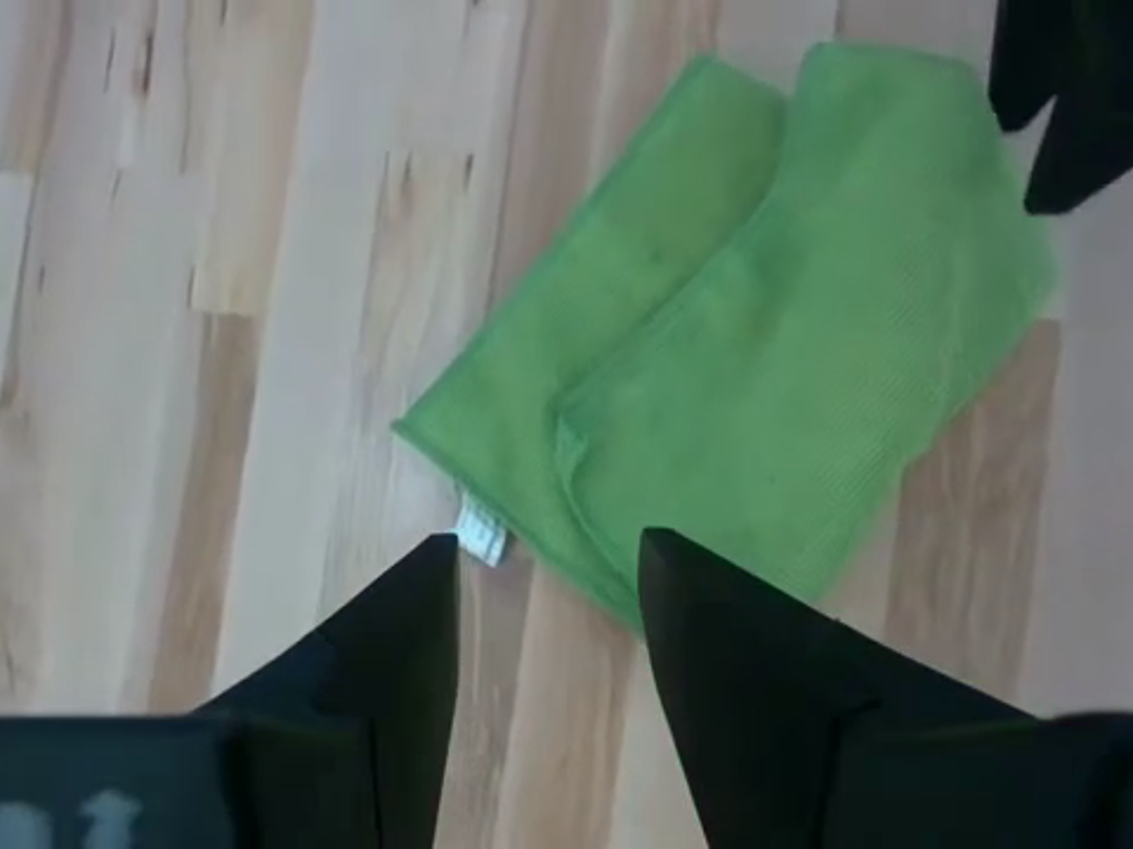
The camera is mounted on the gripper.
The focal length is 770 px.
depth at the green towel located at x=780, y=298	11.5 in
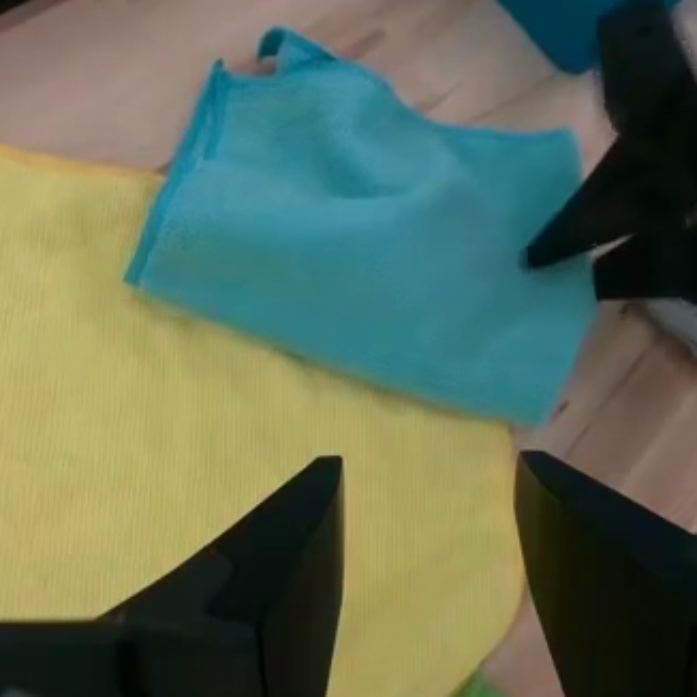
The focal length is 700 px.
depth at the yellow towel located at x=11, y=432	10.3 in
